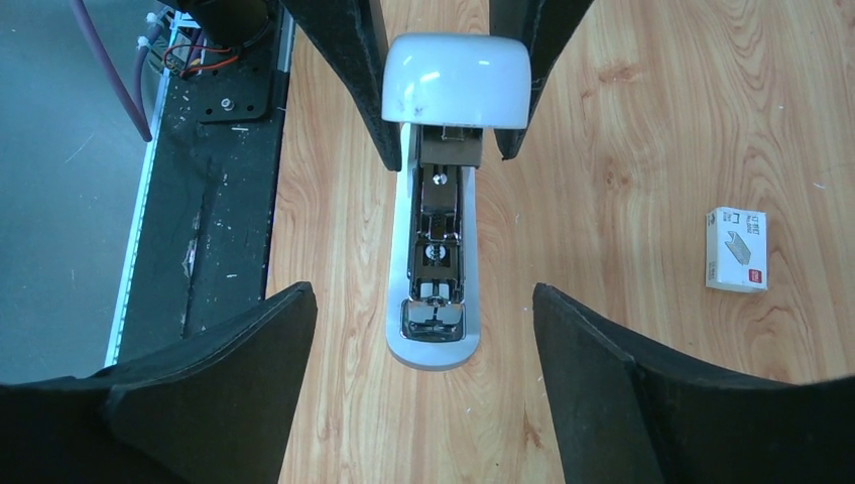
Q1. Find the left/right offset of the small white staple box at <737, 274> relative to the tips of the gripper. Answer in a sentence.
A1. My estimate is 0.211 m to the right.

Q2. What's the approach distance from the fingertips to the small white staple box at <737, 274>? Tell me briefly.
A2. 0.080 m forward.

